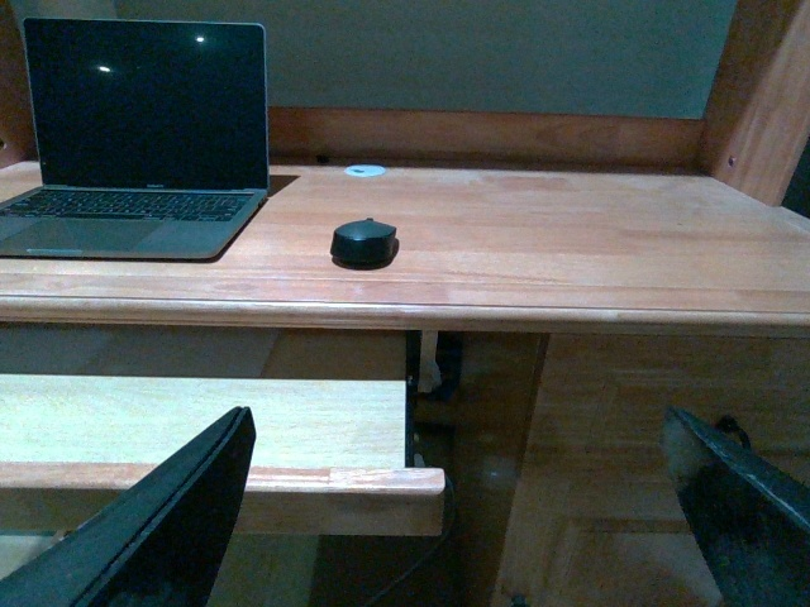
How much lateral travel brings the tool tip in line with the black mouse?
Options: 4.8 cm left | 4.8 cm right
4.8 cm left
